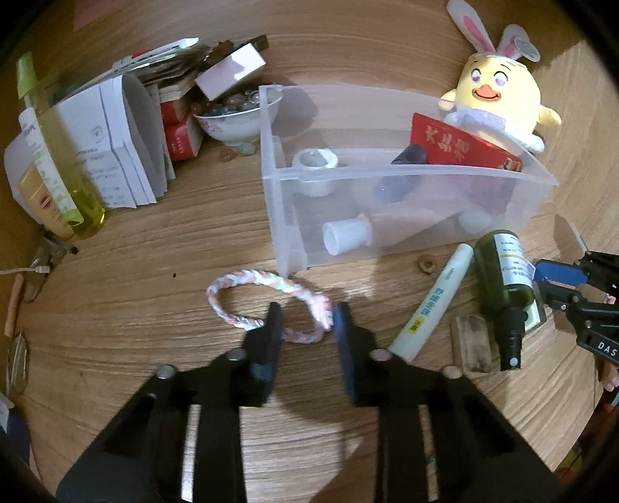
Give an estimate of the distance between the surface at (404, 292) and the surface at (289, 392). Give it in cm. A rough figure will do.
Close to 9 centimeters.

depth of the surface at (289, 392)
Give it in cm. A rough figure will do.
The depth is 11 centimeters.

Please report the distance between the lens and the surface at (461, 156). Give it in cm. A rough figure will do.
Its depth is about 18 centimeters.

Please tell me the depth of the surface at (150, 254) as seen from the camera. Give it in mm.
That's 160 millimeters.

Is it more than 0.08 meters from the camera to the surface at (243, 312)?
Yes

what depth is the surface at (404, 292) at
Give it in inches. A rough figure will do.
Somewhere near 6 inches.

